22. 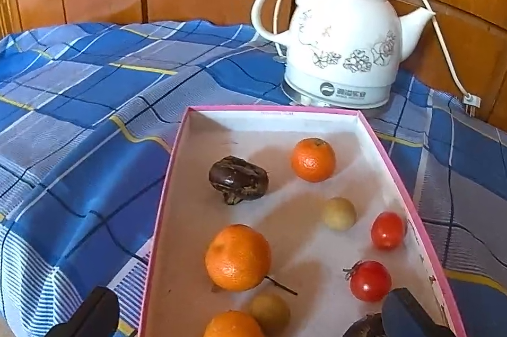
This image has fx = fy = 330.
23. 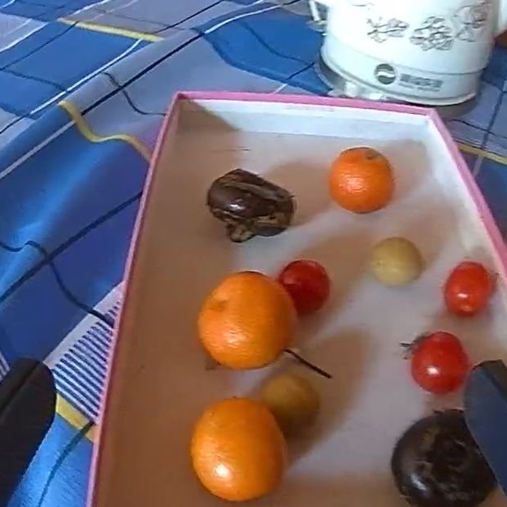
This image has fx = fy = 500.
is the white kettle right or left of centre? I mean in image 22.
right
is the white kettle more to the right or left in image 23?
right
